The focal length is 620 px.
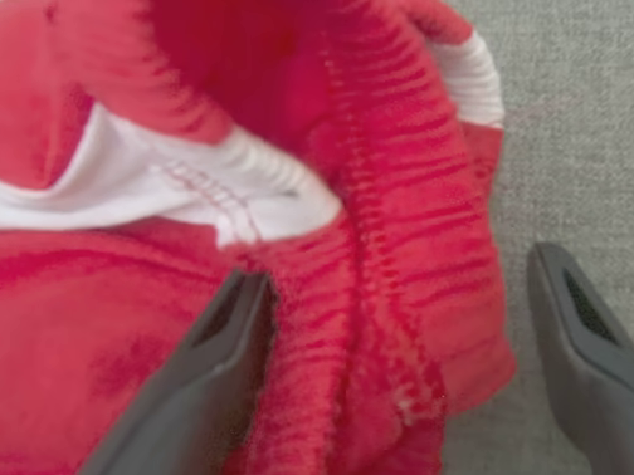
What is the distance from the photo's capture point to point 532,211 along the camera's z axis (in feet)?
0.298

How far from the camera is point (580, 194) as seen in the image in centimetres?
9.0

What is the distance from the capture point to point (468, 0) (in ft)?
0.365

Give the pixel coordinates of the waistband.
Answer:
[376,160]

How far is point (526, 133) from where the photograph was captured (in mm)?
96

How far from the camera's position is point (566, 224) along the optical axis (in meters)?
0.089

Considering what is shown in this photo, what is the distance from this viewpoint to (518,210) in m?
0.091
